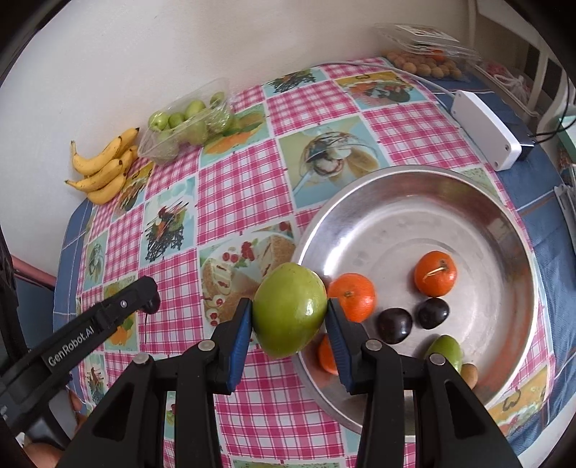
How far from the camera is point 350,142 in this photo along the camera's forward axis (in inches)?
9.12

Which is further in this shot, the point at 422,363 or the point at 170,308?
the point at 170,308

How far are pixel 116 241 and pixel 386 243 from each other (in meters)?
0.422

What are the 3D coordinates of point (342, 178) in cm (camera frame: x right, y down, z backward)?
(5.8, -7.3, -22.0)

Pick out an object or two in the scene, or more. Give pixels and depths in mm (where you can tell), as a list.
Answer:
- metal bowl (504, 223)
- green fruit (290, 310): 102 mm

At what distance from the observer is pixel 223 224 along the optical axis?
0.808 ft

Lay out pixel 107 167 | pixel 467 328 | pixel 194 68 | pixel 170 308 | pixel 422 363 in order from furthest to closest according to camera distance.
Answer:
pixel 107 167
pixel 194 68
pixel 170 308
pixel 467 328
pixel 422 363

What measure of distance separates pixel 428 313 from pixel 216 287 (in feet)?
0.657

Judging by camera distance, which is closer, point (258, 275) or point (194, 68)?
point (258, 275)

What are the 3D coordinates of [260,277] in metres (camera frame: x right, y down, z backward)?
(-0.026, 0.029, -0.211)

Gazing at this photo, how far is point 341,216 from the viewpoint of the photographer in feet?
0.600

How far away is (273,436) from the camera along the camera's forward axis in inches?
5.92

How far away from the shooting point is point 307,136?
0.252 metres

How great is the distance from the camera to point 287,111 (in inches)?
11.14

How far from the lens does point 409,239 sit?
178 millimetres

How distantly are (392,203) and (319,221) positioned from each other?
0.075m

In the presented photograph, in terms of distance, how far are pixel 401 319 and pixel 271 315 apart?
0.100 metres

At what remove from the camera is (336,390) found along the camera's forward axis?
0.458 feet
